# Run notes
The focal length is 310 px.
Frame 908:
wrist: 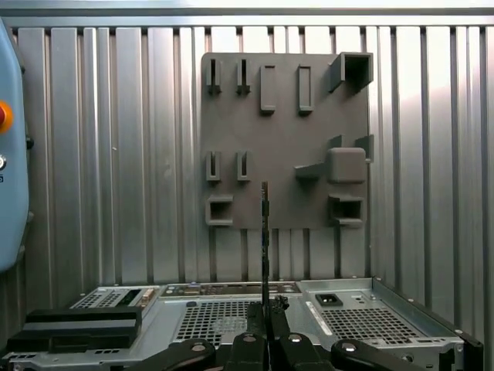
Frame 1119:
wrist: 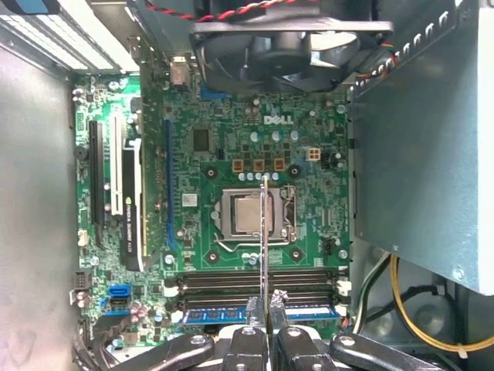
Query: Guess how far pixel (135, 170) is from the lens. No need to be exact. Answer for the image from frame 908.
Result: Pixel (135, 170) sits about 38cm away.
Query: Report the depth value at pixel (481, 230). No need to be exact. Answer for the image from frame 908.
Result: It's 40cm away.
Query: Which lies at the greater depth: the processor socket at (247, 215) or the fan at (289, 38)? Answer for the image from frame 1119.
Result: That's the processor socket.
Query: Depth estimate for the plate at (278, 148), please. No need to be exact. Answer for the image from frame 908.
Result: The depth is 38cm.
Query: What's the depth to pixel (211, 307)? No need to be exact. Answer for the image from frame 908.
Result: About 30cm from the camera.
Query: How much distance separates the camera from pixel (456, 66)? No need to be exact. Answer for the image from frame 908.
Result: Maybe 39cm.
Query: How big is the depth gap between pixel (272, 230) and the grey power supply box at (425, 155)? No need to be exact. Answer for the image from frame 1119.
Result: Pixel (272, 230) sits 9cm further back.
